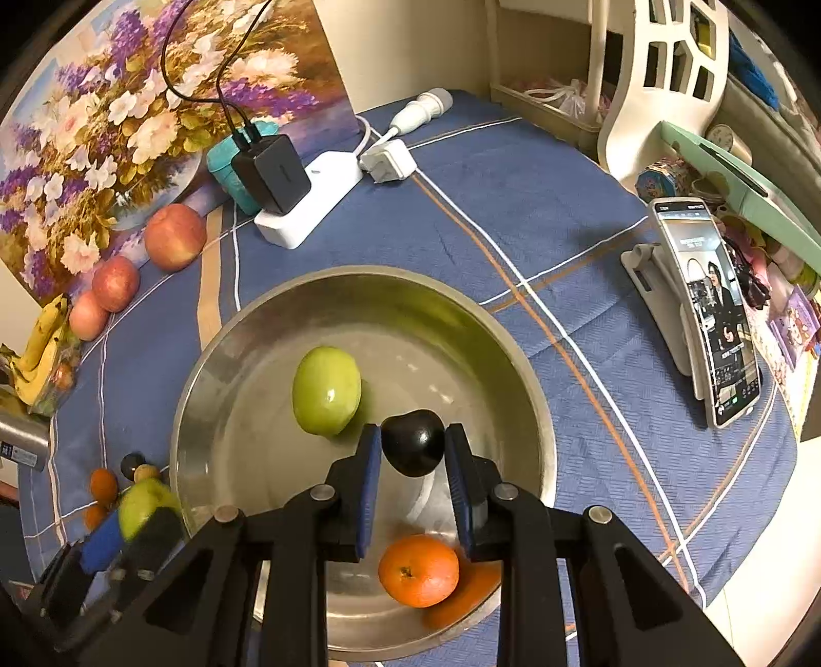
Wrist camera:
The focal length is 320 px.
Based on this photo, what's the distance between the item at pixel 326,398 and the small black fruit at pixel 413,449? Answer: 0.062 m
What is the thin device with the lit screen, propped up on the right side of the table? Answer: A smartphone
Estimate how far from the lens the small black fruit at pixel 413,449 is. Answer: 0.119 m
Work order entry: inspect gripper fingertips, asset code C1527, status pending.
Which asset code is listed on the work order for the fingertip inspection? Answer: The asset code listed is C1527.
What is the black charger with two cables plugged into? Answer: The black charger is plugged into a white power strip.
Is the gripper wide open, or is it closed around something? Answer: Closed around a dark fruit
